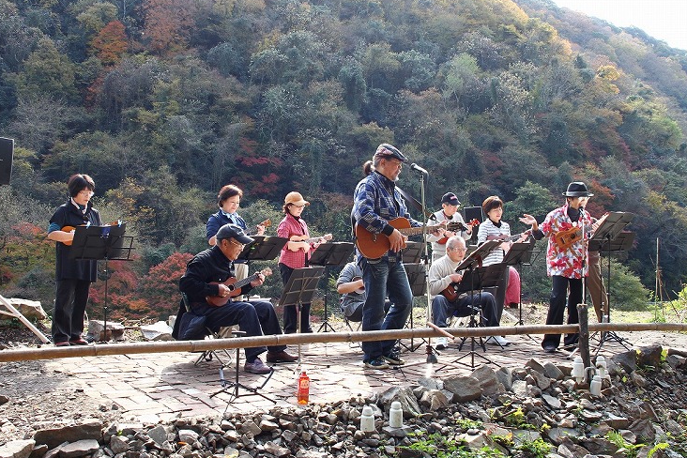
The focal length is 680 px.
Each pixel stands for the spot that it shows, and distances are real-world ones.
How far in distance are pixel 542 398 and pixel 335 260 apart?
2.83 m

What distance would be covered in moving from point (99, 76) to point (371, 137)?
10863 millimetres

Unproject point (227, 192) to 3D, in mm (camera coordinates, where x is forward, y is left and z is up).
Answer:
(6693, 1151, 359)

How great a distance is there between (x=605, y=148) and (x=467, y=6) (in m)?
12.7

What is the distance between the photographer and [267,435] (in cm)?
442

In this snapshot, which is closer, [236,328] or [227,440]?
[227,440]

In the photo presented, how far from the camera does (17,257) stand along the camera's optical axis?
14423 millimetres

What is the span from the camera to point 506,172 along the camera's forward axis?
27.3 metres

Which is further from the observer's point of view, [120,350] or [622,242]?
[622,242]

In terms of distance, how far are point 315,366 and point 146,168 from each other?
59.2 ft

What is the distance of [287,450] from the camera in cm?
429

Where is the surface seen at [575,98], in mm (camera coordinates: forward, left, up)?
(31976, -10974, 6188)

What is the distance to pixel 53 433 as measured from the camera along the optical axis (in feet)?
12.9

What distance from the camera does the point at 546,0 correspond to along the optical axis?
60.0m

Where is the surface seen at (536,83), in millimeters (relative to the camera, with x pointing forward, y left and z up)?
(31139, -8879, 6679)

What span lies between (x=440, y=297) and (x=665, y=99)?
38864 millimetres

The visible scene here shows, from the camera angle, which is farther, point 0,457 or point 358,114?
point 358,114

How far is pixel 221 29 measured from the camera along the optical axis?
3054 centimetres

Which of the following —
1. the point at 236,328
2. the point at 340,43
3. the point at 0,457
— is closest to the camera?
the point at 0,457

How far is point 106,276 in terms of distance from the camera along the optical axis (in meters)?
6.91

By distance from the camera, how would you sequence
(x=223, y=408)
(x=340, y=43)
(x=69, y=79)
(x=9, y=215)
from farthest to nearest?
(x=340, y=43) > (x=69, y=79) > (x=9, y=215) > (x=223, y=408)

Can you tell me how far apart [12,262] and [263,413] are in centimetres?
1185

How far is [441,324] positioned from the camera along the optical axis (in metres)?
7.17
